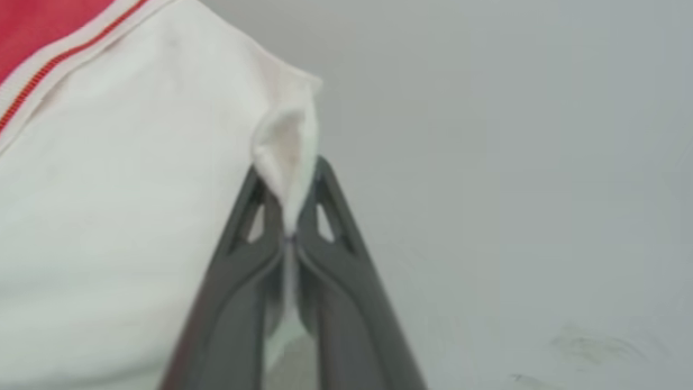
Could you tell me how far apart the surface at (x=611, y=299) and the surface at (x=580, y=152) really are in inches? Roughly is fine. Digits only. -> 7
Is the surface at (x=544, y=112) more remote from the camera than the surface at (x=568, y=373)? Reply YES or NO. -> NO
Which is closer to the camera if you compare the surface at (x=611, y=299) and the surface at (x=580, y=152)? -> surface at (x=580, y=152)
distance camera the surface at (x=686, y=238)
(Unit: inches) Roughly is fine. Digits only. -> 20
